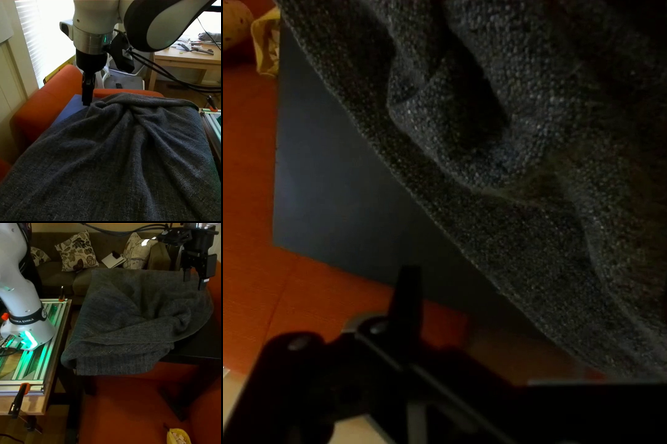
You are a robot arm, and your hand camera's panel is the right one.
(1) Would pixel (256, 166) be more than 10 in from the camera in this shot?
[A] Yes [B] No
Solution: A
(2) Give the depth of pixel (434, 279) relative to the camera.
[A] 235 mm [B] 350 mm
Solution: B
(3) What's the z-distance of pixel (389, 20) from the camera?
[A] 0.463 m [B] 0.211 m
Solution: B
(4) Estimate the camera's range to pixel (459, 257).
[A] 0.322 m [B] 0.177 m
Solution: A
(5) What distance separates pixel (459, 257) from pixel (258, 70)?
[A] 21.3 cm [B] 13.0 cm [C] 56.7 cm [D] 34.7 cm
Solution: C
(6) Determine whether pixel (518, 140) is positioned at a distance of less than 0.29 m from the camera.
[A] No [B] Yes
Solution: B
